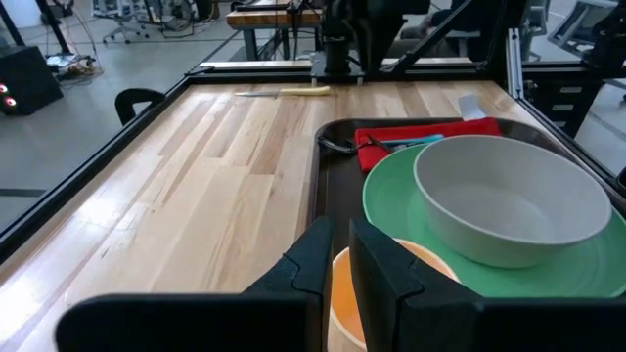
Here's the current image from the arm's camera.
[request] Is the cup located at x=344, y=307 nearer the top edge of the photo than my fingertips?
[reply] no
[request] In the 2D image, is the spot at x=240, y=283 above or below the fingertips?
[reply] below
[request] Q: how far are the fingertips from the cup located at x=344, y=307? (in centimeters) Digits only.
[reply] 12.6
